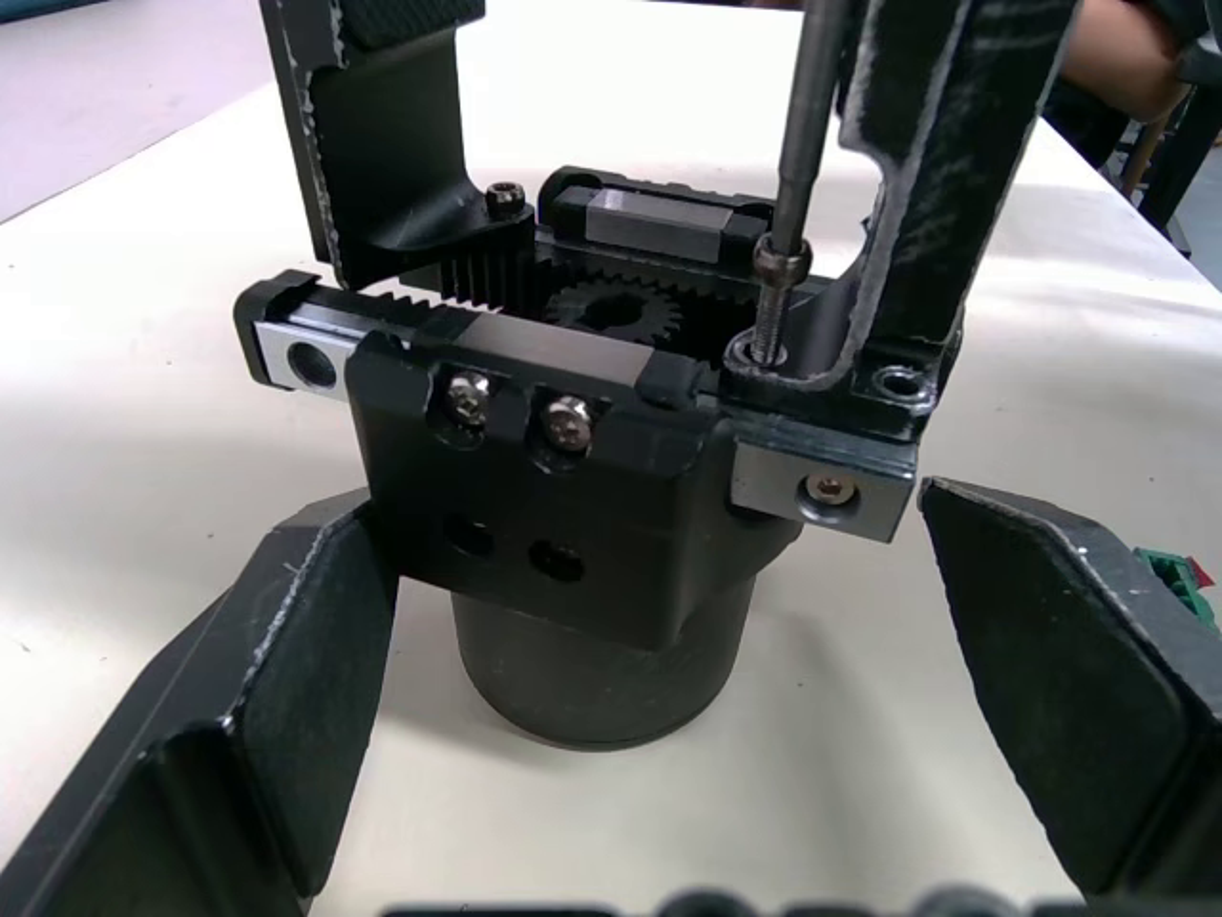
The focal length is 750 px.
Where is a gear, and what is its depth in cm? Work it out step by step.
Pixel: (621, 310)
Edges: (553, 296), (678, 321)
Size in the image = sqrt((678 - 553)^2 + (321 - 296)^2) = 127 px
Real size ≈ 1.7 cm
Distance = focal length * real size / size in the image = 750 * 1.7 / 127 = 10.0 cm
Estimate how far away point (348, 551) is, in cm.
7.8
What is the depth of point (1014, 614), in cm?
7.8
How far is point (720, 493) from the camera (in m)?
0.075
